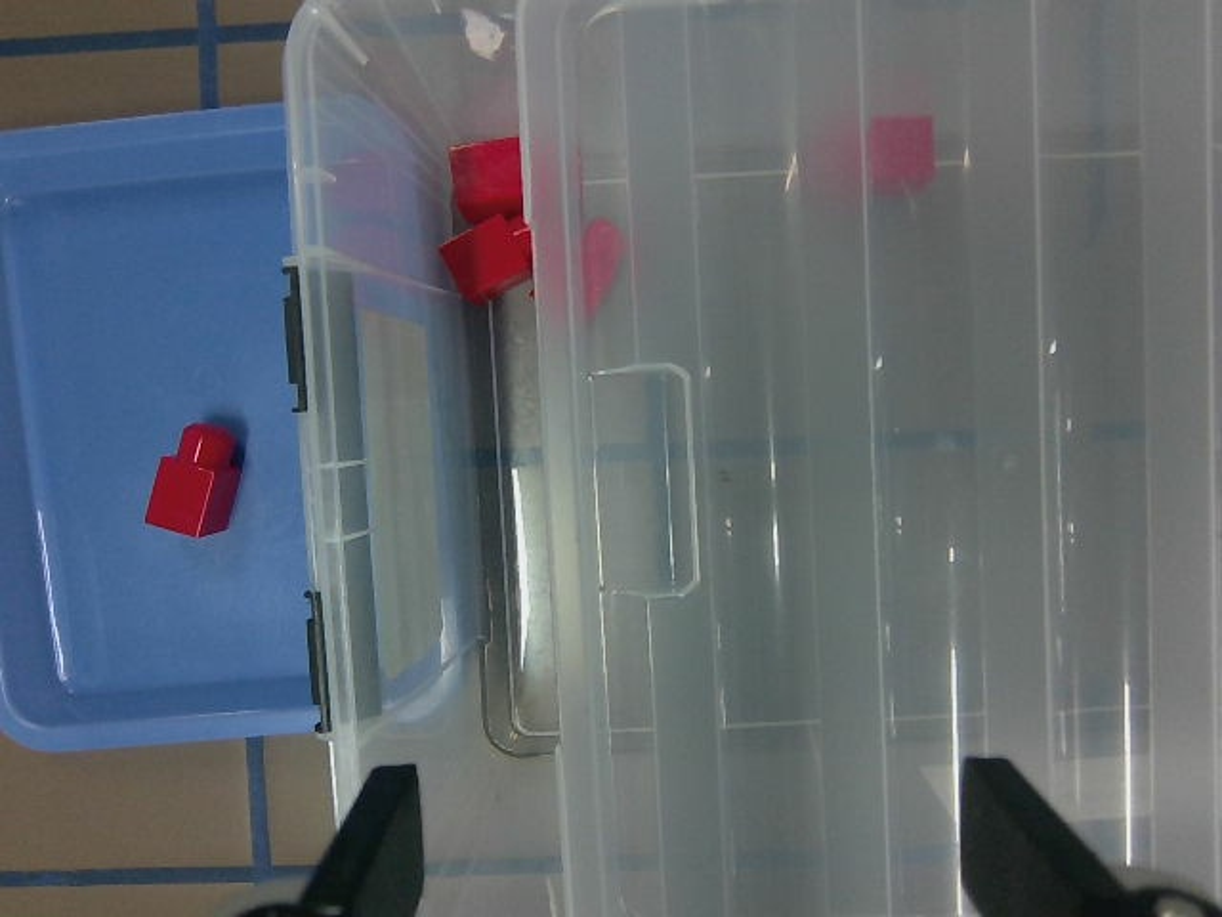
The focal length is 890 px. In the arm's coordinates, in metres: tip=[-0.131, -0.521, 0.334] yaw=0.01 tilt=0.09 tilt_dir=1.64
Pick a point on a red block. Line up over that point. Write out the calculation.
Red block: at (193, 495)
Going straight down, the gripper lands at: (647, 552)
Error right in the picture ≈ -0.240 m
Error up in the picture ≈ 0.037 m
Picture right, in the arm's axes = (cos(yaw), sin(yaw)) = (cos(0.01), sin(0.01)) = (1.000, 0.010)
Picture up, in the arm's axes = (-sin(yaw), cos(yaw)) = (-0.010, 1.000)
Move = error right × picture right + error up × picture up = -0.240 × (1.000, 0.010) + 0.037 × (-0.010, 1.000) = (-0.240, 0.035) m
Goal = tip + move = (-0.131, -0.521) + (-0.240, 0.035) = (-0.371, -0.486) m
Length of the move = √((-0.240)² + 0.035²) = 0.243 m
Lined up before moving (within 0.02 m)? 0.243 ≥ 0.02, so no
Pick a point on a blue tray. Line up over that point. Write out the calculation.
Blue tray: at (146, 635)
Going straight down, the gripper lands at: (647, 552)
Error right in the picture ≈ -0.285 m
Error up in the picture ≈ -0.043 m
Picture right, in the arm's axes = (cos(yaw), sin(yaw)) = (cos(0.01), sin(0.01)) = (1.000, 0.010)
Picture up, in the arm's axes = (-sin(yaw), cos(yaw)) = (-0.010, 1.000)
Move = error right × picture right + error up × picture up = -0.285 × (1.000, 0.010) + (-0.043) × (-0.010, 1.000) = (-0.285, -0.046) m
Goal = tip + move = (-0.131, -0.521) + (-0.285, -0.046) = (-0.416, -0.567) m
Length of the move = √((-0.285)² + (-0.046)²) = 0.289 m
Lined up before moving (within 0.02 m)? 0.289 ≥ 0.02, so no
